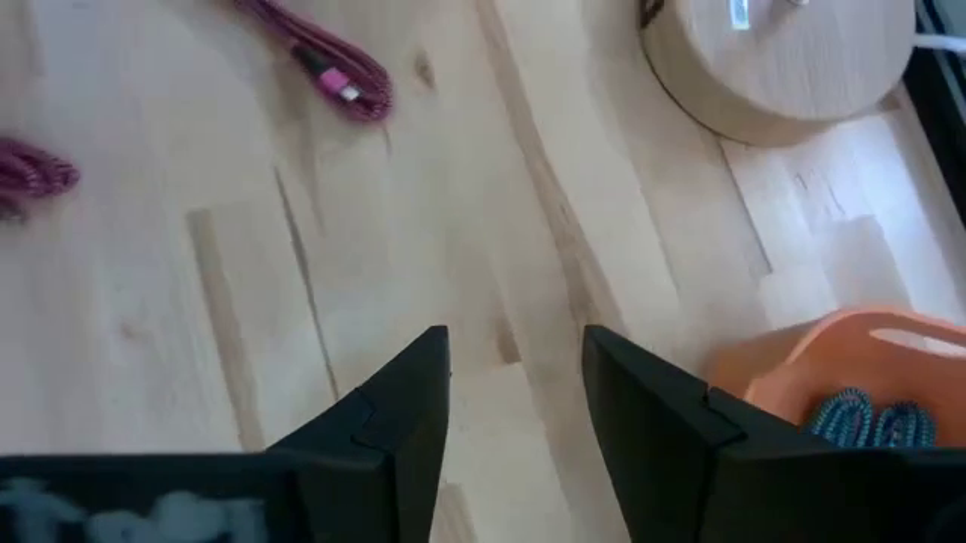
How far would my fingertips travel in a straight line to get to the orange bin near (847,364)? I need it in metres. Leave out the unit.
0.225
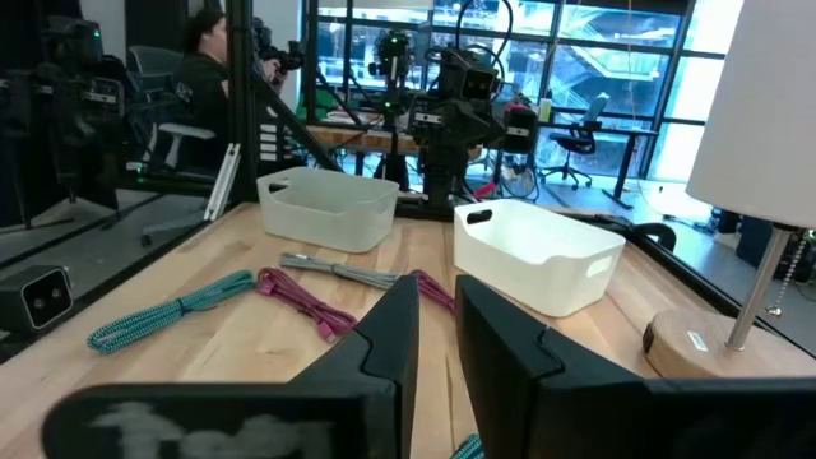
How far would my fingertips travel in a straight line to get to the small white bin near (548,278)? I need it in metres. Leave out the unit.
0.384
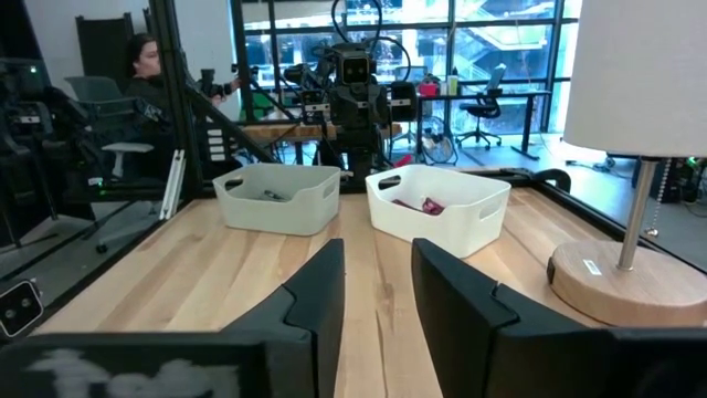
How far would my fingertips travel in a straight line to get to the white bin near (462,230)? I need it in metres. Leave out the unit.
0.371
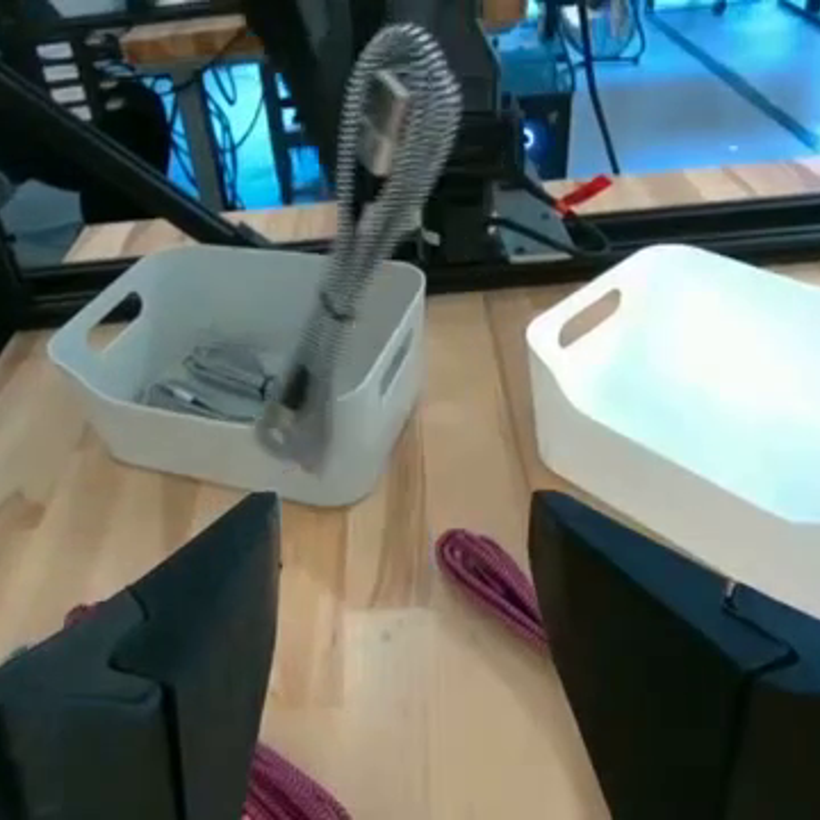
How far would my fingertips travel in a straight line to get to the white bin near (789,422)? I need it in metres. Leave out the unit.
0.379
